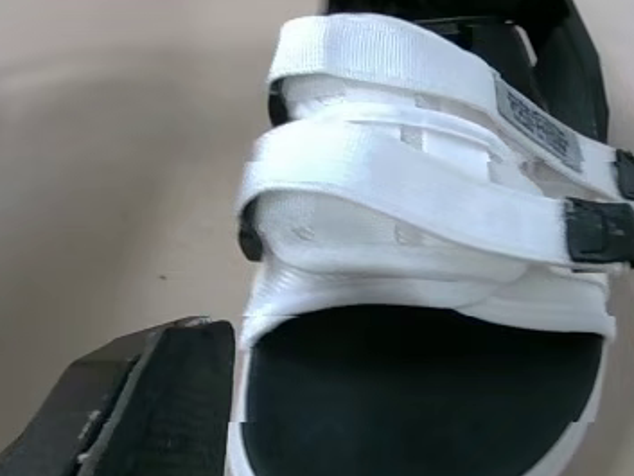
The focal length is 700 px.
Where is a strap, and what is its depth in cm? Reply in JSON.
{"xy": [354, 164], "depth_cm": 15.2}
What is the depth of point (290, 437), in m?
0.165
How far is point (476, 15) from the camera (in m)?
0.244
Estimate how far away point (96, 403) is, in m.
0.066
